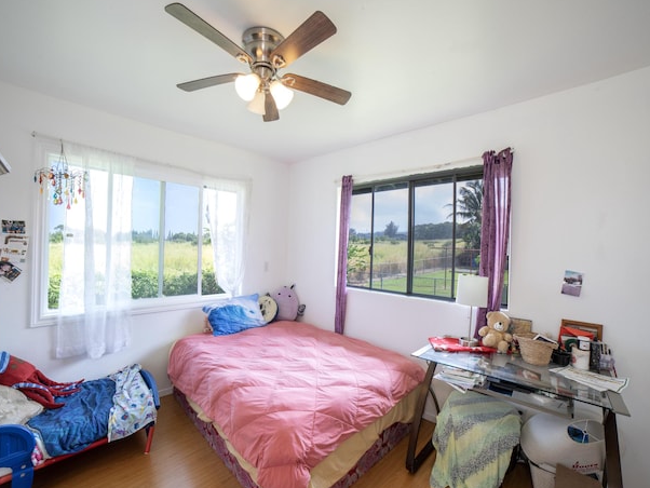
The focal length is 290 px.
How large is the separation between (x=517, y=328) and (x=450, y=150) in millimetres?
1518

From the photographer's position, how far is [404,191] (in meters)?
2.93

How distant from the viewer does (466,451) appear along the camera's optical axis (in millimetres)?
1784

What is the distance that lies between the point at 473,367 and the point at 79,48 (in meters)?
3.05

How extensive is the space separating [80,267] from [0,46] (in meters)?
1.51

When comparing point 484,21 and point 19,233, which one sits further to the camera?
point 19,233

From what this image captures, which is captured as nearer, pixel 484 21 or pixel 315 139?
pixel 484 21

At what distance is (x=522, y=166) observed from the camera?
6.97ft

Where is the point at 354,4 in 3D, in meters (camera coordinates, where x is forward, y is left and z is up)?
(1.35, -0.14, 1.12)

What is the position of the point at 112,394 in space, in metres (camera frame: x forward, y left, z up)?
(2.23, 1.60, -1.14)

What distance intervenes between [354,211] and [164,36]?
89.9 inches

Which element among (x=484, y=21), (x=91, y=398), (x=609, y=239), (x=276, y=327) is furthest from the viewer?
(x=276, y=327)

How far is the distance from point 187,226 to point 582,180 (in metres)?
3.44

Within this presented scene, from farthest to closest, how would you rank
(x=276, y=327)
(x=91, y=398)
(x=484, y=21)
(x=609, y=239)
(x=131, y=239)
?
(x=276, y=327)
(x=131, y=239)
(x=91, y=398)
(x=609, y=239)
(x=484, y=21)

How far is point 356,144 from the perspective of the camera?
315 cm

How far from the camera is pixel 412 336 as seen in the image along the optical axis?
264cm

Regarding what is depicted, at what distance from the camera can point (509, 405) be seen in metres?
1.96

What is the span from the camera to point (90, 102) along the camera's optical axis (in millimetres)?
2384

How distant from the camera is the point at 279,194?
3886 mm

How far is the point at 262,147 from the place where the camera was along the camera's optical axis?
3.35 metres

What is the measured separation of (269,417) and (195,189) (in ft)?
8.11

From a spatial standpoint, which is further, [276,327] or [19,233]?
[276,327]

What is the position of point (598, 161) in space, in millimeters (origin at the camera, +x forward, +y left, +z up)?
(1837, -1777, 536)
